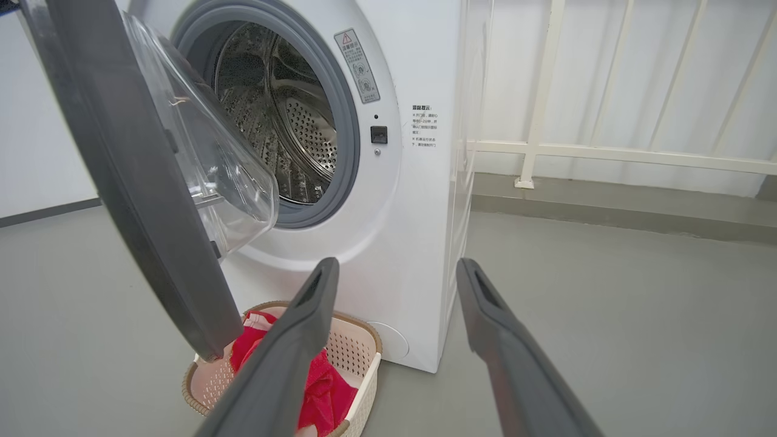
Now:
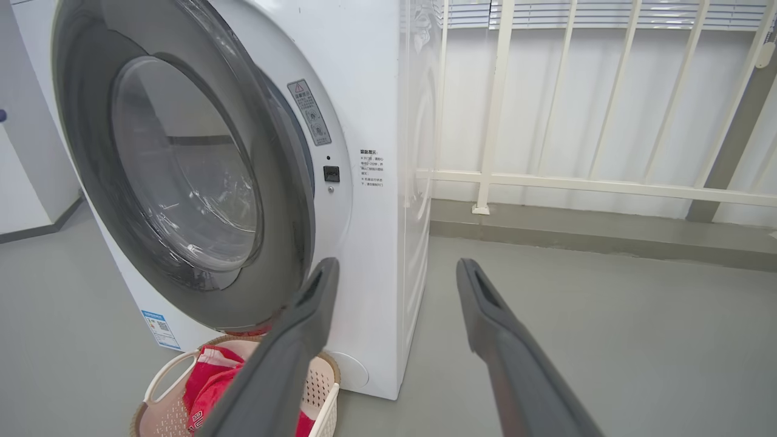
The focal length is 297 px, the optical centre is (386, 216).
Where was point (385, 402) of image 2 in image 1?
[424, 374]
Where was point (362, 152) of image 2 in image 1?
[414, 107]
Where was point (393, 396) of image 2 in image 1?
[433, 369]
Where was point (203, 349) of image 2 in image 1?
[248, 314]
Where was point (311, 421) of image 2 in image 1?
[353, 389]
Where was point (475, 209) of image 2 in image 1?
[518, 182]
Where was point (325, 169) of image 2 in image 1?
[372, 129]
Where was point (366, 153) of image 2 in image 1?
[419, 109]
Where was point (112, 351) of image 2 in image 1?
[163, 312]
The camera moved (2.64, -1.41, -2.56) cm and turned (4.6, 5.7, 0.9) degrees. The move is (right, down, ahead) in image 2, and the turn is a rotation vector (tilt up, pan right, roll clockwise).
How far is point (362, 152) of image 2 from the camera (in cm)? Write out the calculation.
Same point in image 1: (414, 107)
Lens distortion: small
With the camera's turn undone = (414, 107) rotated by (-4.6, -5.7, -0.9) degrees = (383, 134)
Parallax in x = 383 - 362 = 21 px
Pixels from centre = 383 - 386 = -3 px
Depth = (focal length · move right - pixels from centre · move ahead) / parallax = (297 · 2.64 - (-3) · (-2.56)) / 21 = (784.08 - 7.68) / 21 = 776.4 / 21 = 37.0 cm
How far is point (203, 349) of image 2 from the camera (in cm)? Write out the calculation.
Same point in image 1: (248, 314)
Lens distortion: small
With the camera's turn undone = (248, 314) rotated by (-4.6, -5.7, -0.9) degrees = (207, 350)
Parallax in x = 207 - 203 = 4 px, too small to triangulate
Estimated depth ≈ 52.4 cm
